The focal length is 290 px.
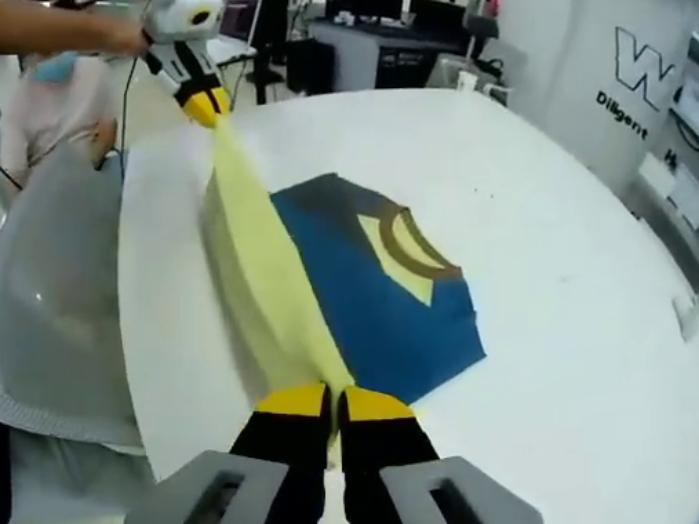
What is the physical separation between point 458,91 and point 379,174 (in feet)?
2.285

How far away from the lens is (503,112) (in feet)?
2.705

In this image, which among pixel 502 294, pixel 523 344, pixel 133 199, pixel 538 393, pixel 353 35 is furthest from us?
pixel 353 35

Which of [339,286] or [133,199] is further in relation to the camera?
[133,199]

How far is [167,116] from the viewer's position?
6.795 ft

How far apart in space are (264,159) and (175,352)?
1.165 ft

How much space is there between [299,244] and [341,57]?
2422 millimetres

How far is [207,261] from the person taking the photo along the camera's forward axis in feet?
1.097

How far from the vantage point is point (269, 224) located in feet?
0.564

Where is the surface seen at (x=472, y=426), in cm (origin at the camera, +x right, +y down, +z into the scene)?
(12.8, 16.9, 24.7)

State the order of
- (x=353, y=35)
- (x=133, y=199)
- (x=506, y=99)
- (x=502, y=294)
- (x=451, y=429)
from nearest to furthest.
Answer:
1. (x=451, y=429)
2. (x=502, y=294)
3. (x=133, y=199)
4. (x=506, y=99)
5. (x=353, y=35)

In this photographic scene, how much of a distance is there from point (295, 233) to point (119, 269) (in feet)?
0.842

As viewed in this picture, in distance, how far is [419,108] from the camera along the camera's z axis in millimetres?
702

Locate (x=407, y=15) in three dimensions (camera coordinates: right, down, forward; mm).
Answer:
(797, -3072, 2646)

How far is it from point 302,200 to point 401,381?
0.904ft

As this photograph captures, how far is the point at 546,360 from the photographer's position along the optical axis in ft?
0.971

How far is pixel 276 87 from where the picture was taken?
268.9cm

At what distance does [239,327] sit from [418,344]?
18.9 centimetres

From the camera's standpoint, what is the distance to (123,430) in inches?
7.55

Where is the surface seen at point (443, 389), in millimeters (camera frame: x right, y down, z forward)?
(98, 132, 271)

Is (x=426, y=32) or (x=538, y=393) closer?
(x=538, y=393)

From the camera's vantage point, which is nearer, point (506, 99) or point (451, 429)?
point (451, 429)

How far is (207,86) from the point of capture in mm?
256
